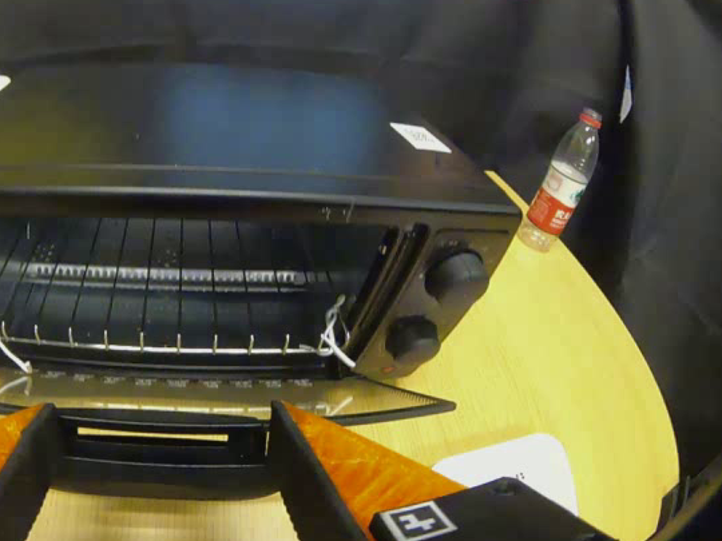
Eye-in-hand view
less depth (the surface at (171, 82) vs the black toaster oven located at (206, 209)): The black toaster oven located at (206, 209).
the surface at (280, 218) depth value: 182 millimetres.
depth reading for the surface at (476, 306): 480 millimetres.
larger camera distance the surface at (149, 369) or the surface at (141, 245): The surface at (141, 245).
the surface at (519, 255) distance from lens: 604 millimetres.
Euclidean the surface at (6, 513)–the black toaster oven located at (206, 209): 147 millimetres.
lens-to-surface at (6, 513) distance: 59 millimetres.
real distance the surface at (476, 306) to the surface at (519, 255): 175 millimetres.
